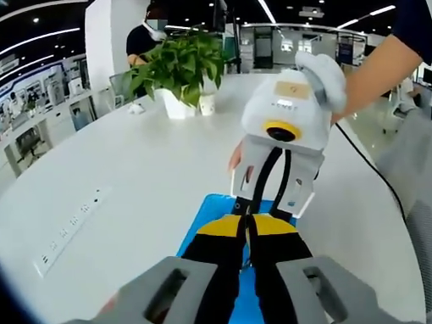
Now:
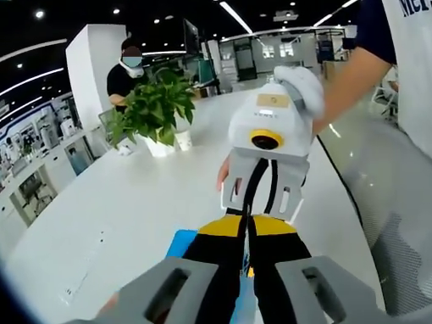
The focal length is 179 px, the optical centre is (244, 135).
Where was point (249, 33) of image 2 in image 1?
[272, 23]
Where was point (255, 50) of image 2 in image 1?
[275, 41]
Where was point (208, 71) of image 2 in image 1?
[232, 48]
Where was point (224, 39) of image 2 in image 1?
[246, 24]
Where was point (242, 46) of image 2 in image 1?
[263, 34]
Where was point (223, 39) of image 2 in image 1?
[245, 24]
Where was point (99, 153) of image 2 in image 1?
[103, 116]
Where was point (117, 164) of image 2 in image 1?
[126, 121]
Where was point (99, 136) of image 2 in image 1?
[106, 98]
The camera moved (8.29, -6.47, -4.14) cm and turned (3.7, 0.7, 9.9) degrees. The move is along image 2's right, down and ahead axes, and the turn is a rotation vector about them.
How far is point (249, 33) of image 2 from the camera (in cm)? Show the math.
In image 1: (272, 23)
Lens distortion: too large to triangulate
Depth ≈ 509.1 cm
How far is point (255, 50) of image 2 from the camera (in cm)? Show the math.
In image 1: (275, 41)
Lens distortion: too large to triangulate
Depth ≈ 527.0 cm
